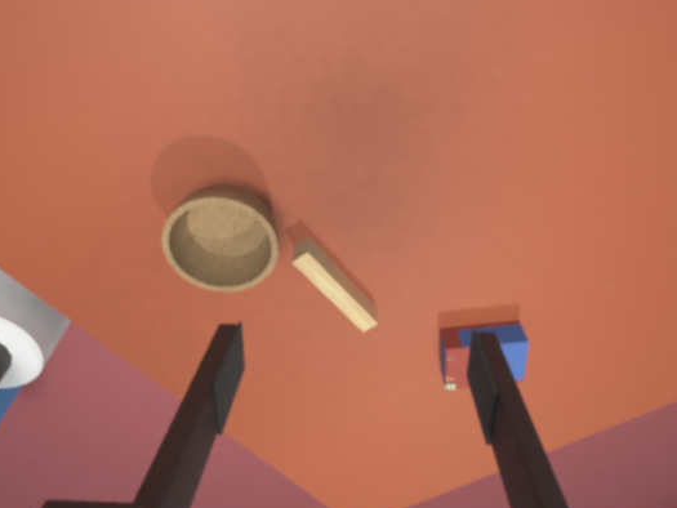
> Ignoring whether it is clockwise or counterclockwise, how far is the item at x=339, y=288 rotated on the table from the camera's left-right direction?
About 53°.
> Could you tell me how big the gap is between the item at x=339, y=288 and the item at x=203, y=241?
About 0.014 m.
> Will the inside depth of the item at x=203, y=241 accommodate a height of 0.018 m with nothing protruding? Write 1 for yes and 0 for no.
1
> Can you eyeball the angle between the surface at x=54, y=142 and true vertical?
About 90°.
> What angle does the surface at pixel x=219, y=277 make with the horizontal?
About 83°.
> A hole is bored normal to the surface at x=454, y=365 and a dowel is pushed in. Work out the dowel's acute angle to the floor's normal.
About 0°.
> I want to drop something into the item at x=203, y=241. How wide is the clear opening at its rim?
About 0.071 m.
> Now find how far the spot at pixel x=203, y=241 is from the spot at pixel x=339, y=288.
About 0.110 m.
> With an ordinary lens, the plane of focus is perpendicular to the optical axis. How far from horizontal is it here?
About 35°.
